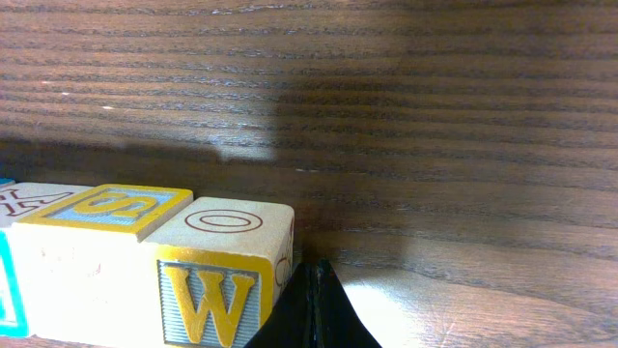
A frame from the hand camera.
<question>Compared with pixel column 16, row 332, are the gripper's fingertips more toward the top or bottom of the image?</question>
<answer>top</answer>
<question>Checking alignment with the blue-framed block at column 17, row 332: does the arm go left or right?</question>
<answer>left</answer>
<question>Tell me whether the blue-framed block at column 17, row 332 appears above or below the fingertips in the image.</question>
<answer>below</answer>
